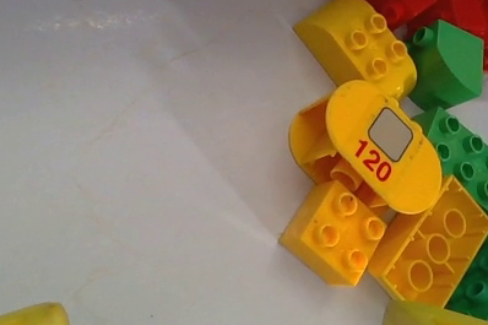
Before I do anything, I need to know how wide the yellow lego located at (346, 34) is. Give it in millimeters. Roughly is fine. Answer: 35
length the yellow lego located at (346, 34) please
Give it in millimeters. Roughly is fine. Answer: 56
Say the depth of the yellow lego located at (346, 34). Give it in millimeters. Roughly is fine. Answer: 221
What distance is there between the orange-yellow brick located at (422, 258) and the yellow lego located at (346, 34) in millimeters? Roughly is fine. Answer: 104
